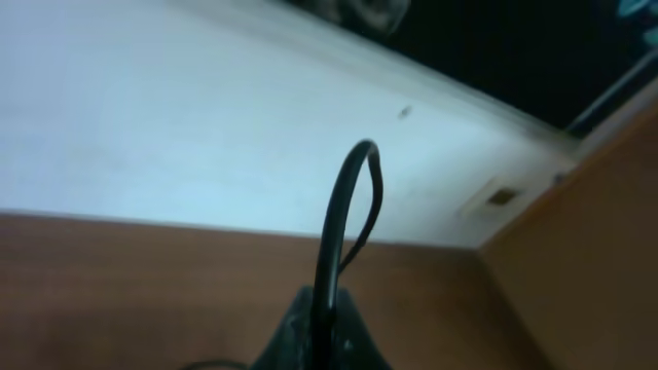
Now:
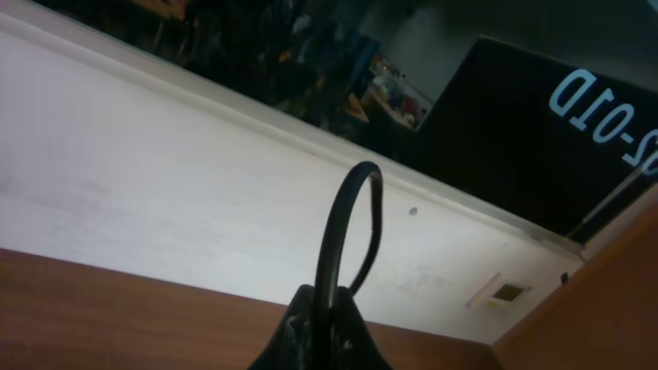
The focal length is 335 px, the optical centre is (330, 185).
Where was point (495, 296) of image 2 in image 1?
[487, 201]
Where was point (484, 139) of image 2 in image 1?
[490, 15]
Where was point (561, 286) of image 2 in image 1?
[552, 187]
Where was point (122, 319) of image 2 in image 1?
[60, 273]
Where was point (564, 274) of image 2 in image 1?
[556, 175]
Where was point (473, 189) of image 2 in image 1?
[471, 83]
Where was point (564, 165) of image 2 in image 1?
[576, 48]
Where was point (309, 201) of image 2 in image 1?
[276, 109]
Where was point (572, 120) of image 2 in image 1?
out of view
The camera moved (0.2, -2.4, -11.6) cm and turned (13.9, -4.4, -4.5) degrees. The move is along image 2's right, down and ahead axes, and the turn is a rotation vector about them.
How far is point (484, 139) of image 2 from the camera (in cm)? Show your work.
Match in image 1: (490, 15)
Lens distortion: small
With the camera's turn undone = (490, 15) rotated by (-13.9, 4.4, 4.5) degrees = (517, 116)
Disparity in x = 517 - 484 = 33 px
Pixels from centre = 517 - 330 = 187 px
Depth = (focal length * move right - pixels from centre * move ahead) / disparity = (335 * 0.2 - 187 * (-11.6)) / 33 = (67 - (-2169.2)) / 33 = 2236.2 / 33 = 67.8 cm
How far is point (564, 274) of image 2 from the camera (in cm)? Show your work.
Match in image 1: (556, 175)
Lens distortion: small
With the camera's turn undone = (556, 175) rotated by (-13.9, 4.4, 4.5) degrees = (600, 280)
Disparity in x = 600 - 564 = 36 px
Pixels from centre = 600 - 330 = 270 px
Depth = (focal length * move right - pixels from centre * move ahead) / disparity = (335 * 0.2 - 270 * (-11.6)) / 36 = (67 - (-3132)) / 36 = 3199 / 36 = 88.9 cm
